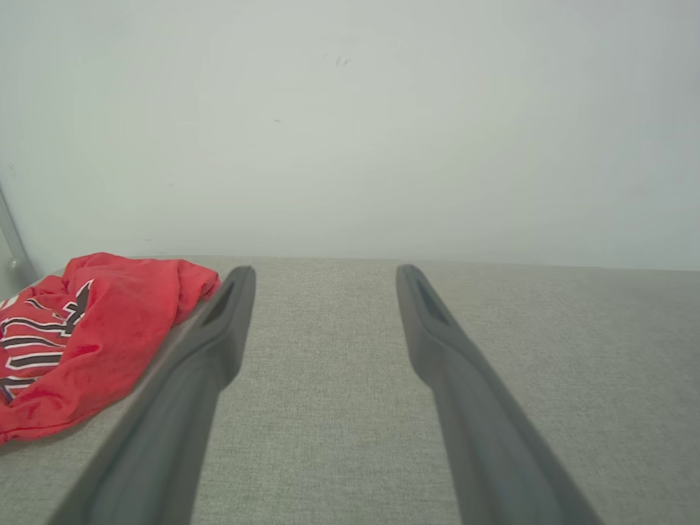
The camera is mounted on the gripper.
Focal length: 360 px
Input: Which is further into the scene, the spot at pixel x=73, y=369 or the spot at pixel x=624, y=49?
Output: the spot at pixel x=624, y=49
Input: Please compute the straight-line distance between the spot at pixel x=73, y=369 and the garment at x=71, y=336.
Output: 27 mm
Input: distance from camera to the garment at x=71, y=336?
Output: 254 mm
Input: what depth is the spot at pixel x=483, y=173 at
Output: 634 mm
